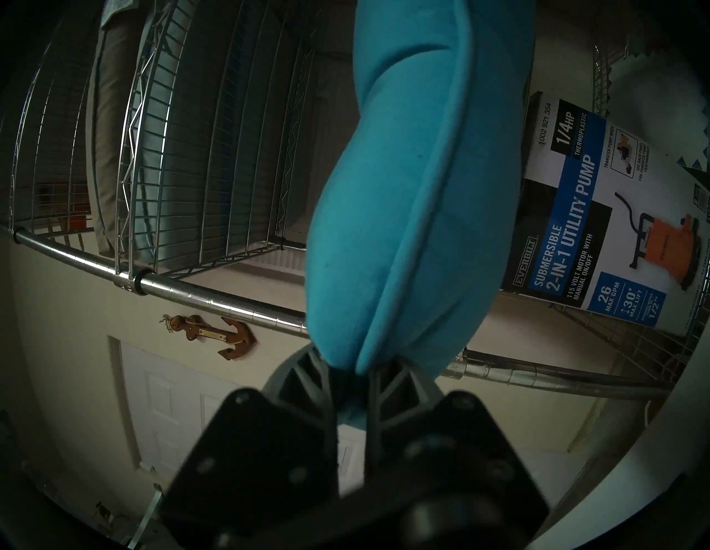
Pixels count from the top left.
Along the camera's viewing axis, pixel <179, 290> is 0.278 m out.
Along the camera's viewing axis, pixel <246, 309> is 0.270 m out.
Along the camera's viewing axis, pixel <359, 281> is 0.098 m out.
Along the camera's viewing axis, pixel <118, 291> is 0.904 m out.
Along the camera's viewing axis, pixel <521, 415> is 0.773 m out.
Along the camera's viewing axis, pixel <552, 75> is 0.592 m out.
